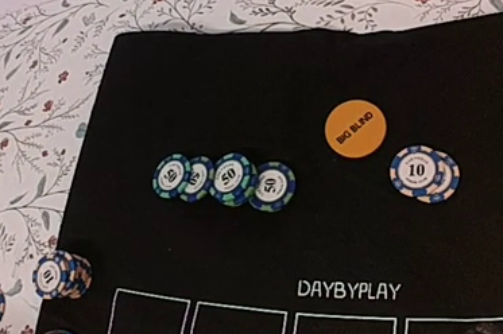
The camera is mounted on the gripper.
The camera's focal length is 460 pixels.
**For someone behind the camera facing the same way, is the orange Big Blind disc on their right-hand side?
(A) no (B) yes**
B

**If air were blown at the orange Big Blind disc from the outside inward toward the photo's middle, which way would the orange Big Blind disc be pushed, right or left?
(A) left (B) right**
A

